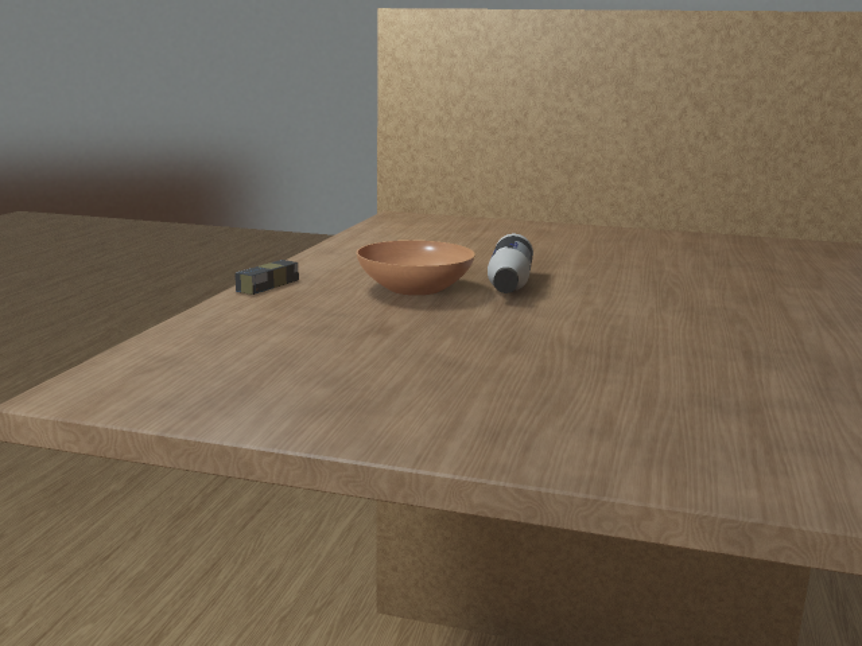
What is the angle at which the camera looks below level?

17°.

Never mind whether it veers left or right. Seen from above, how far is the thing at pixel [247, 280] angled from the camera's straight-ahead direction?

30°.

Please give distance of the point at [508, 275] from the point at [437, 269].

8.8 cm.

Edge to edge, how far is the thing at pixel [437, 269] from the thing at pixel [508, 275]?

2.0 cm.

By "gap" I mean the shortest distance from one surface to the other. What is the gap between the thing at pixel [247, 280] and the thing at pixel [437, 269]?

8.4 cm.

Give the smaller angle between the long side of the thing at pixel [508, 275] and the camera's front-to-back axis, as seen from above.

8°.

